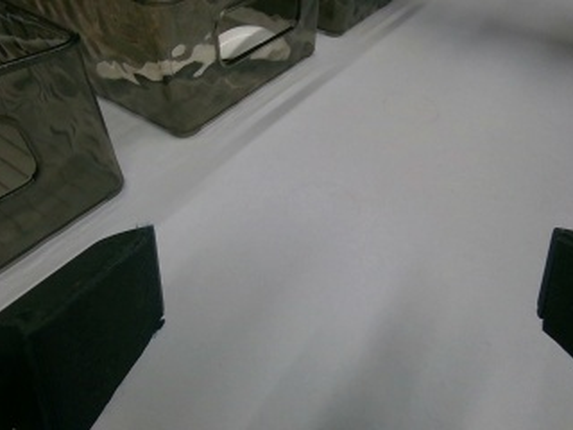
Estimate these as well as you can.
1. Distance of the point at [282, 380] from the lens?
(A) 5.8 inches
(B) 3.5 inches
A
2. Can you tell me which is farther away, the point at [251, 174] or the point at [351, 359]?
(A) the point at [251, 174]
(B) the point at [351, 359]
A
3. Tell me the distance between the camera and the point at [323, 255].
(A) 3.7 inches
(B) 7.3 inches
B
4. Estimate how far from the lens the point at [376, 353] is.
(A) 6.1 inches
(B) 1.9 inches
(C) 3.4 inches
A
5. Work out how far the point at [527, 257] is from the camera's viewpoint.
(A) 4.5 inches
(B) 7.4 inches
B
